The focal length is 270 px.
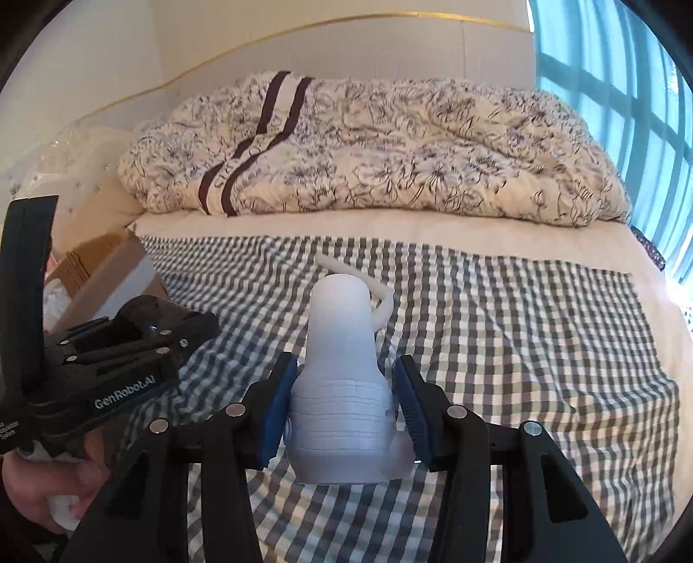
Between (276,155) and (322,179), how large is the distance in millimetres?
230

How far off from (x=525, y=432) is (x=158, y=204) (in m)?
0.95

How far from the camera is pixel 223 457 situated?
0.05 meters

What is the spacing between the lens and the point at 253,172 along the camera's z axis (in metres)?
0.56

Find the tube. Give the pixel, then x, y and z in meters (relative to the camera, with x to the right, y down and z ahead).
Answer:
(383,305), at (0.042, 0.016, 0.291)

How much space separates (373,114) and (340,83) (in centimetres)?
30.2

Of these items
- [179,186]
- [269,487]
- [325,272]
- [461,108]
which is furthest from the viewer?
[179,186]

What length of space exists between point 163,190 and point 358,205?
62.2 centimetres

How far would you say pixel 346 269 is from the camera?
1.141 feet

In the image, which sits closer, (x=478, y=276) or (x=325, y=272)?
(x=478, y=276)

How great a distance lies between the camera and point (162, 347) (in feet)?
0.37

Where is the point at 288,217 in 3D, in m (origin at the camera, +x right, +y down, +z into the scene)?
(-0.116, -0.148, 0.517)

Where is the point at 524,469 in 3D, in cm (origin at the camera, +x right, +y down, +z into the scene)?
(4.8, 4.8, 4.7)

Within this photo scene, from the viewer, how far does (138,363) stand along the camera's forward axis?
8.8cm

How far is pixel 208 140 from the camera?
72.0 cm

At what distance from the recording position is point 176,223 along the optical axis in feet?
2.04

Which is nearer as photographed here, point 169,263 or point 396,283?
point 396,283

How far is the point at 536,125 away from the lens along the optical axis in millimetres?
427

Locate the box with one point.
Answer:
[108,269]
